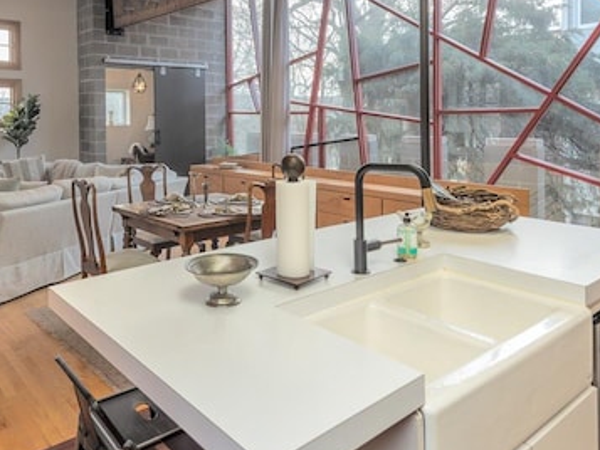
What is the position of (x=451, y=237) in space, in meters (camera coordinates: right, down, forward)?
(0.55, 0.04, 2.08)

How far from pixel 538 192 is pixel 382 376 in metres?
5.10

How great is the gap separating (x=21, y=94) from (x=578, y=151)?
7082 millimetres

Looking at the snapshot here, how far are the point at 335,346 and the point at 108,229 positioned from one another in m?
4.29

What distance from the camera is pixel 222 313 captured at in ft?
4.19

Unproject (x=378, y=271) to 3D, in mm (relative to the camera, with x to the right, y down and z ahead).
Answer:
(223, 130, 1626)

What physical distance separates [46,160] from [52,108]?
32.8 inches

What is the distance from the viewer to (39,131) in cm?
774

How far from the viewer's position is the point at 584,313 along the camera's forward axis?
1469 mm

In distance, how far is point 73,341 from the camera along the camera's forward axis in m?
3.31

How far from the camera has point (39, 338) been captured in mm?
3353

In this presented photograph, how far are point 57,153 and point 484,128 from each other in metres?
5.96

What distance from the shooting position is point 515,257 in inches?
70.7

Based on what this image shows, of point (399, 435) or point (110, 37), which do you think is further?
point (110, 37)

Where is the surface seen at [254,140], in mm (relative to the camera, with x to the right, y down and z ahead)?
(-758, -1398, 8877)

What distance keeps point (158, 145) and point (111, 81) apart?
3.90 feet

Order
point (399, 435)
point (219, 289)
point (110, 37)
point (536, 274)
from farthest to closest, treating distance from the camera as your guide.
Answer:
point (110, 37) → point (536, 274) → point (219, 289) → point (399, 435)

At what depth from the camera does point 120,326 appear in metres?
1.20

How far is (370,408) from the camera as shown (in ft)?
2.95

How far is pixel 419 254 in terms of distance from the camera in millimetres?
1821

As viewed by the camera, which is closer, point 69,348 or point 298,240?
point 298,240

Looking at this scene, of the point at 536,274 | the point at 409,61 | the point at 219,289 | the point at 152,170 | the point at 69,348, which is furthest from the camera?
the point at 409,61

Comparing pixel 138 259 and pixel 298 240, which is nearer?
pixel 298 240
